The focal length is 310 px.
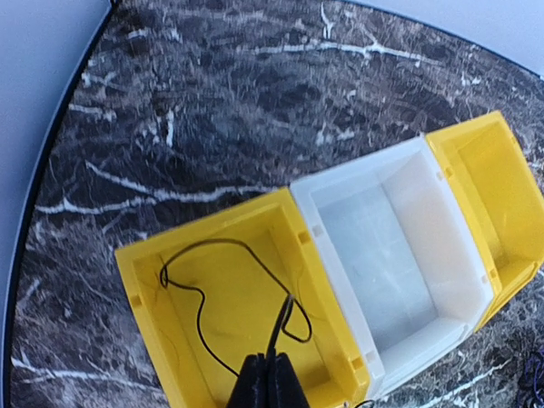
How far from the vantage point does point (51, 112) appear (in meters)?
0.31

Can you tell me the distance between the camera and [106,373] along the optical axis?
22.1 cm

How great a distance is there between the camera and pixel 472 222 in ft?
0.68

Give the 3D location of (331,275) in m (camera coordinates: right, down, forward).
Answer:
(0.037, 0.044, 0.188)

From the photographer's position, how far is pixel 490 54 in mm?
391

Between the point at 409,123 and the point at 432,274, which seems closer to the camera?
the point at 432,274

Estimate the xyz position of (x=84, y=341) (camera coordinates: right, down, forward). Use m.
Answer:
(-0.167, 0.124, 0.226)

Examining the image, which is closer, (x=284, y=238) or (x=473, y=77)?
(x=284, y=238)

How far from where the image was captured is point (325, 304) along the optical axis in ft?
0.60

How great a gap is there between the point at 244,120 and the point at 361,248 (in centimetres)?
16.6

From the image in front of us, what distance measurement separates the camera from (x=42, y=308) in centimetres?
22.8

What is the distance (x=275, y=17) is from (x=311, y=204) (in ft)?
0.92

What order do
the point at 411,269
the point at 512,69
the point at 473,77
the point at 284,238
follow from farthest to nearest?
1. the point at 512,69
2. the point at 473,77
3. the point at 411,269
4. the point at 284,238

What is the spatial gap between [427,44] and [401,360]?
403mm

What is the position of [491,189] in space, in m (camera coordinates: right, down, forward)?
(0.242, -0.015, 0.284)

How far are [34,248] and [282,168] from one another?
25.9 centimetres

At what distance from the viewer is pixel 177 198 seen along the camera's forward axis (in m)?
0.27

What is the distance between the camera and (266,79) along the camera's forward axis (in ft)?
1.04

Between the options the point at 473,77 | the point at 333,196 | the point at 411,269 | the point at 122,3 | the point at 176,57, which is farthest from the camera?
the point at 473,77

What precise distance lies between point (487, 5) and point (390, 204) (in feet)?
1.27

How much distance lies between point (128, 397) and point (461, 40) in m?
0.63

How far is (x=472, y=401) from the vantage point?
9.53 inches

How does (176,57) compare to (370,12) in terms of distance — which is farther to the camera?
(370,12)
